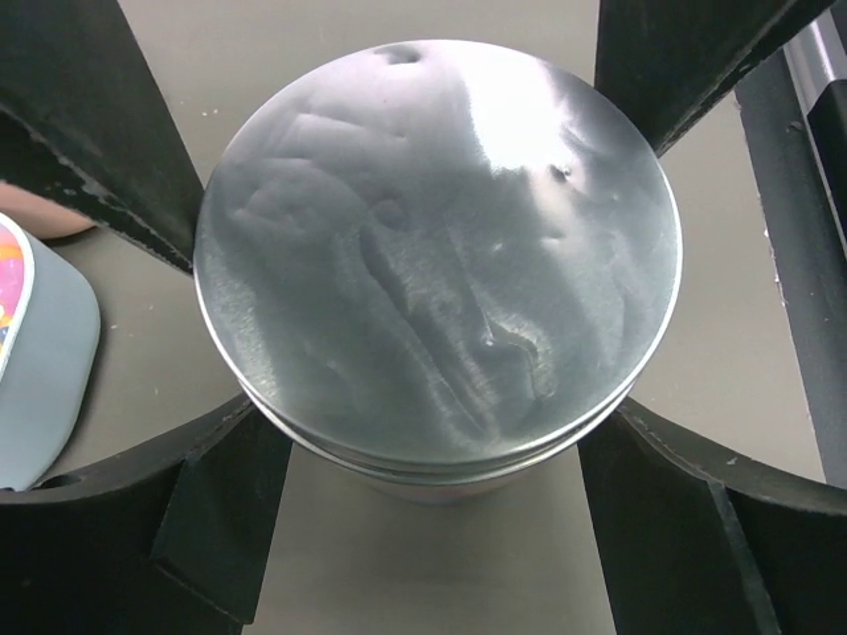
Let's figure out how wide the lid is. (Unit: millimetres)
Roughly 80 millimetres.
Along the viewing direction, how far away is the lid in millimetres?
Roughly 82 millimetres.
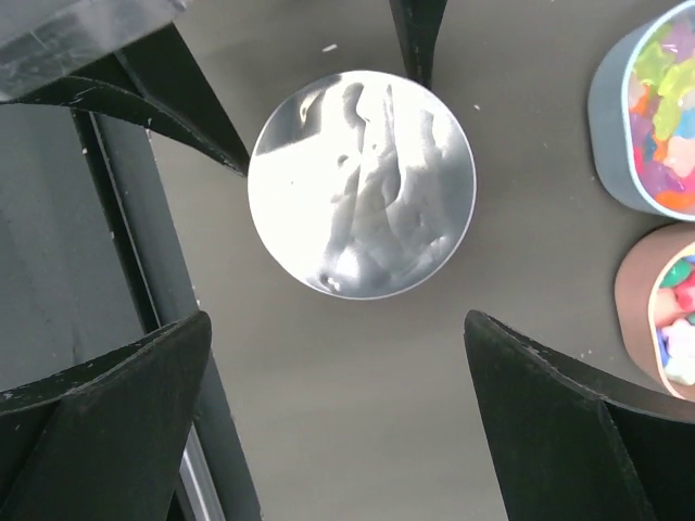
Let's figure out how wide the lidded cup is. (Unit: millimetres)
Roughly 84 millimetres.
Along the viewing direction, how far away is the lidded cup in millimetres?
Roughly 155 millimetres.
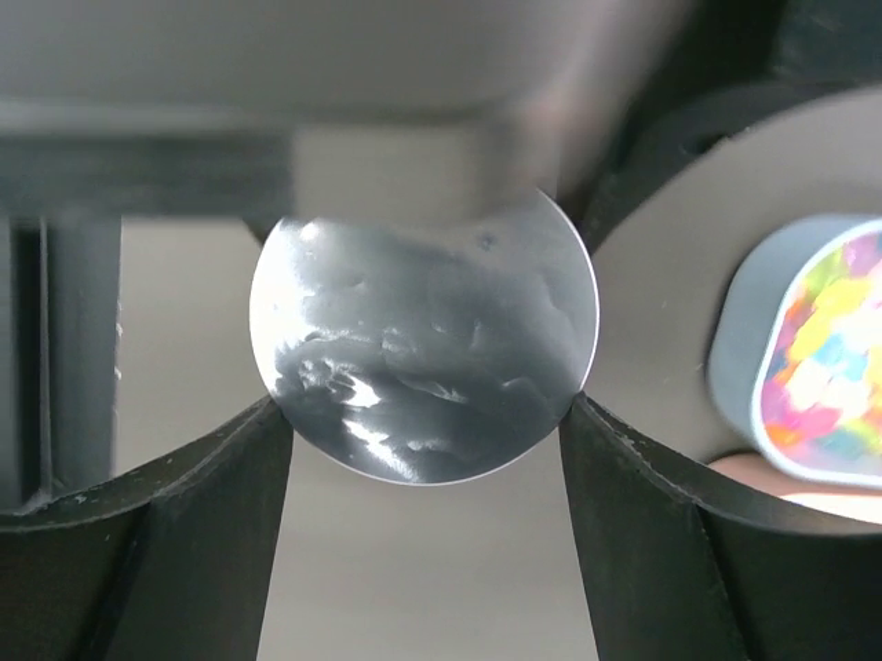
Along the viewing direction, how far away is the lid in millimetres?
Roughly 129 millimetres.
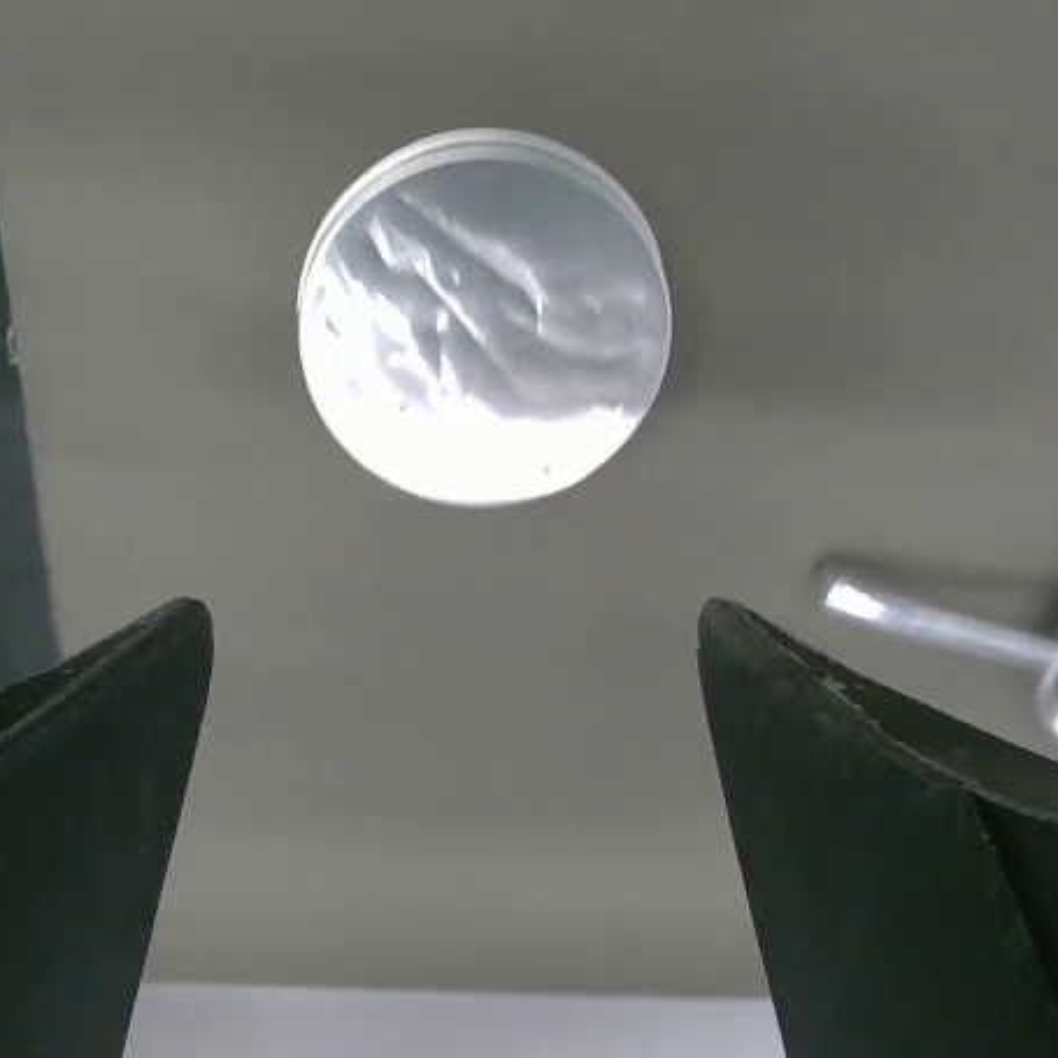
Along the viewing direction, how far away is the round lid in millimetres?
Roughly 206 millimetres.
